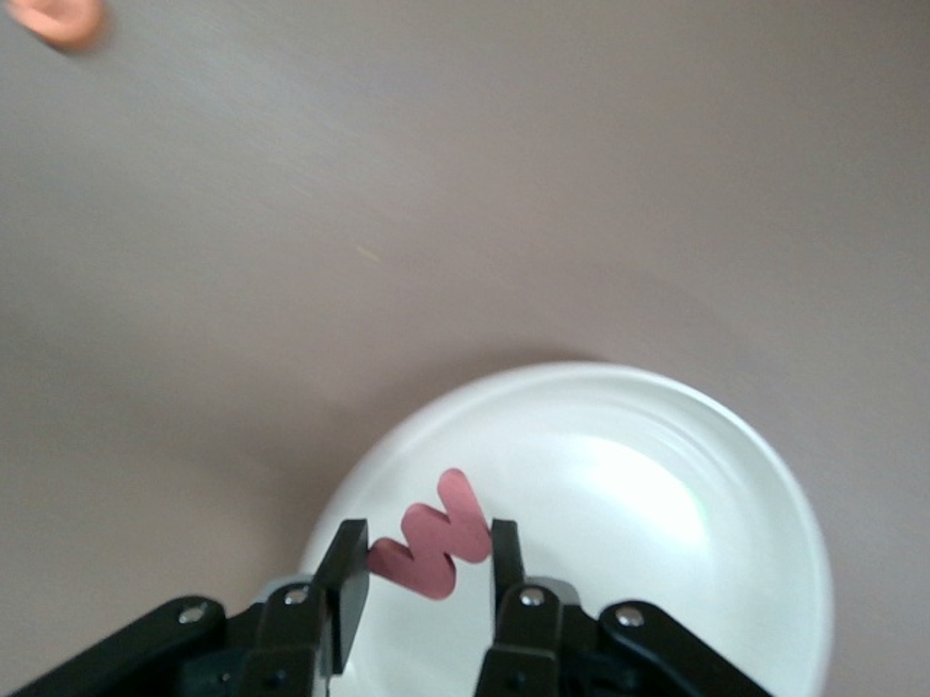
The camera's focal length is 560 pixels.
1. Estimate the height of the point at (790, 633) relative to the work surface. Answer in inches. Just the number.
0.7
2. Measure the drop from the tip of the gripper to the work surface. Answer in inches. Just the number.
2.2
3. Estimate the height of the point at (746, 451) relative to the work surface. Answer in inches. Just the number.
0.8
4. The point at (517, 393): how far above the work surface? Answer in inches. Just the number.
0.7
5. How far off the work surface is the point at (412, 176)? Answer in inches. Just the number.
0.0
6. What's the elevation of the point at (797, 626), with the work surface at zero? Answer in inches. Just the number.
0.8
